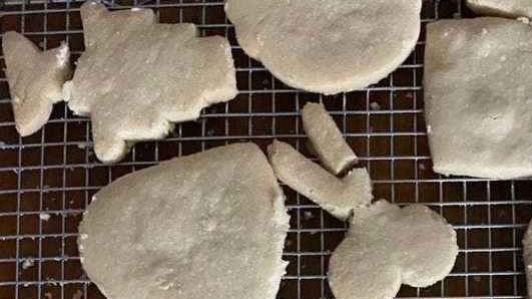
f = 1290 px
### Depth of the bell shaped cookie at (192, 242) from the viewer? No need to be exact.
Close to 20 inches.

